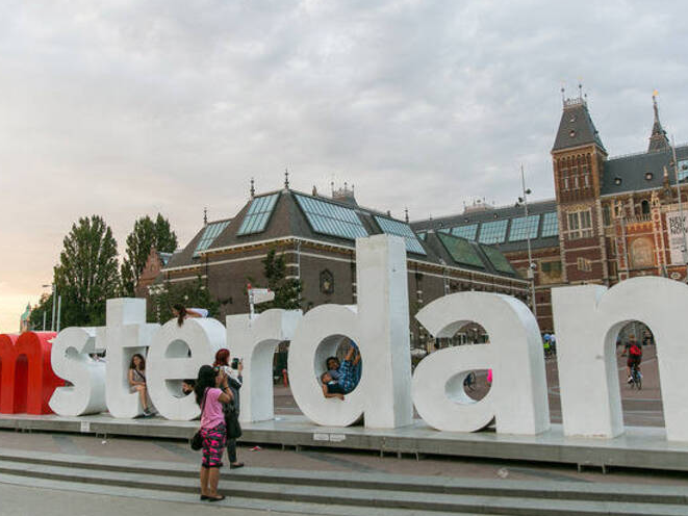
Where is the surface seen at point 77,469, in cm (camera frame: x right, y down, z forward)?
(-442, 351, 1026)

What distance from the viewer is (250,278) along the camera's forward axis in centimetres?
3695

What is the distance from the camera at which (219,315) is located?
131ft

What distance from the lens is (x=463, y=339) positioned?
49.5 m

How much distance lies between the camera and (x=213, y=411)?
811cm

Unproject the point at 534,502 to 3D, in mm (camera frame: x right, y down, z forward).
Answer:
(2250, 2889, 7243)

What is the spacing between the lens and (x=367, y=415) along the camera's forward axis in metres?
10.8

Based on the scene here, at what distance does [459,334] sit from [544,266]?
94.1ft

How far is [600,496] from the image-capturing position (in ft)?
23.8

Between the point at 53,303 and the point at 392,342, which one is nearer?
the point at 392,342

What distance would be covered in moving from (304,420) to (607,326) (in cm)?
626

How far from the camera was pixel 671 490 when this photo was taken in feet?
23.5

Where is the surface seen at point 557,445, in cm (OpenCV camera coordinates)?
(299, 263, 857)

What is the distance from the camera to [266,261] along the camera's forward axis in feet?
110

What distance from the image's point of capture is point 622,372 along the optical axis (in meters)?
30.4

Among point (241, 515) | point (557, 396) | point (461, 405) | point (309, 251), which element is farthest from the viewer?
point (309, 251)

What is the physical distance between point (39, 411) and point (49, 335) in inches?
74.6

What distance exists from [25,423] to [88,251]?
4112 centimetres

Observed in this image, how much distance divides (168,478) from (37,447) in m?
4.59

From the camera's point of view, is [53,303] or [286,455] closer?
[286,455]

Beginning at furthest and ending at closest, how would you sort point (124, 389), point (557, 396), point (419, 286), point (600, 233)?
1. point (600, 233)
2. point (419, 286)
3. point (557, 396)
4. point (124, 389)

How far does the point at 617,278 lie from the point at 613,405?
6331 centimetres

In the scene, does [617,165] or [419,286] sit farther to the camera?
[617,165]
